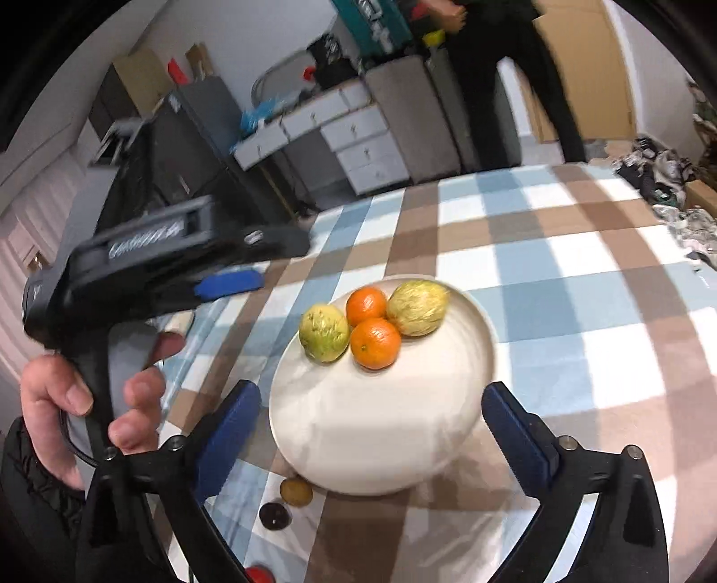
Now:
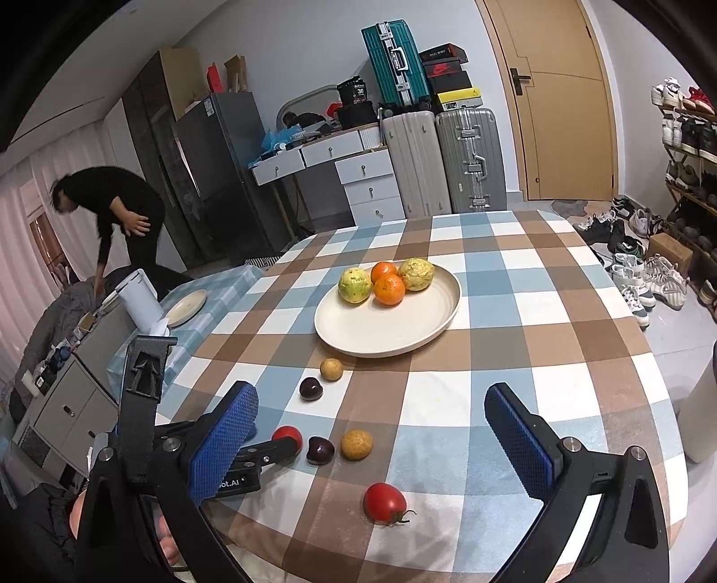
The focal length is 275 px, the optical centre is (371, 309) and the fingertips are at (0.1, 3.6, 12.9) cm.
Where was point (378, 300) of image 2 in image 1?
[358, 362]
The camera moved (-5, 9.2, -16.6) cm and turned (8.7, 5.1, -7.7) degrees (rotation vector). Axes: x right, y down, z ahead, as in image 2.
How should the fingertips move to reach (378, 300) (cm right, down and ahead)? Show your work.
Match in image 1: (358, 362)
Lens distortion: small
Without the rotation = (358, 362) rotated by (-8.7, -5.1, 7.7) degrees = (322, 404)
Disparity in y = 404 - 300 = 104 px
Pixels from centre = 404 - 309 = 95 px
Depth = (focal length × move down - pixels from centre × move ahead) / disparity = (275 × 9.2 - 95 × (-16.6)) / 104 = (2530 - (-1577)) / 104 = 4107 / 104 = 39.5 cm
Right of the camera = (x - centre x) × depth / focal length = (378 - 371) × 39.5 / 275 = 1.0 cm
Down from the camera = (y - centre y) × depth / focal length = (300 - 309) × 39.5 / 275 = -1.3 cm
Offset = (right, down, depth) - fingertips = (1.0, -1.3, 39.5) - (0.1, 3.6, 12.9) = (0.9, -4.9, 26.6) cm
Between the fingers? no
